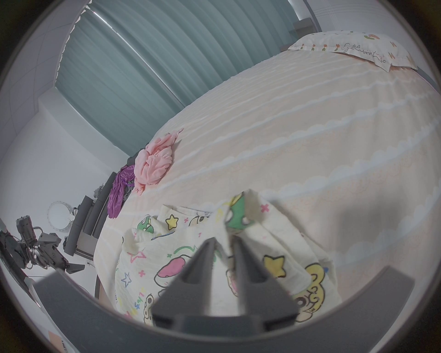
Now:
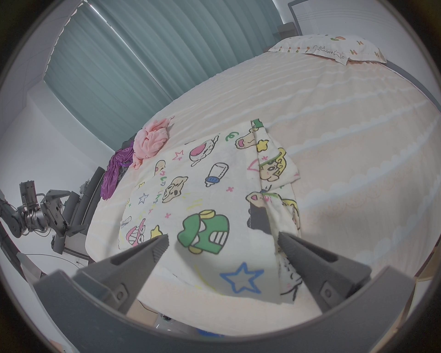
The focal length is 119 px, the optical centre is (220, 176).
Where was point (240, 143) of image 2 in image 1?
moved
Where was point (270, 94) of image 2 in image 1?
[313, 112]
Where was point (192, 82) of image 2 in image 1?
[204, 85]
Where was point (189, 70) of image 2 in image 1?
[201, 73]
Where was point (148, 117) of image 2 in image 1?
[160, 123]
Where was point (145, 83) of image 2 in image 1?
[155, 89]
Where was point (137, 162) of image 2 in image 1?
[139, 187]
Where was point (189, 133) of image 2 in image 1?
[195, 165]
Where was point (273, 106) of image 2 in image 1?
[326, 140]
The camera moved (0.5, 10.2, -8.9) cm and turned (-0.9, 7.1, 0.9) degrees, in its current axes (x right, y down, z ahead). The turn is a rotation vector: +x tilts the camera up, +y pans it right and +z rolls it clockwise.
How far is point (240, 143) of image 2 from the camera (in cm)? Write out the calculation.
Same point in image 1: it moved, so can't triangulate
Depth by eye: about 17.0 cm
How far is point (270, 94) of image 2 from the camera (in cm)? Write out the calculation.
Same point in image 1: (313, 112)
Lens distortion: too large to triangulate
Depth by eye: about 26.0 cm
